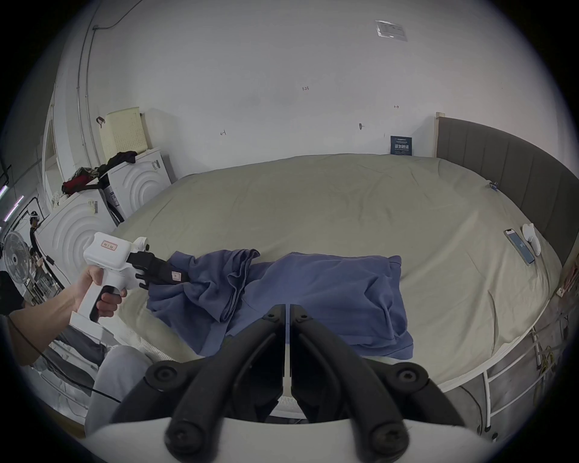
Query: ok so the spot at (390, 175) and the spot at (214, 123), which one is further away from the camera in this shot
Result: The spot at (214, 123).
Query: Of the spot at (260, 119) and the spot at (173, 176), which one is farther from the camera?
Result: The spot at (173, 176).
Query: Which is closer: the spot at (310, 343), the spot at (187, 352)?
Result: The spot at (310, 343).
Query: Estimate depth: the spot at (348, 138).
Result: Approximately 100.1cm.
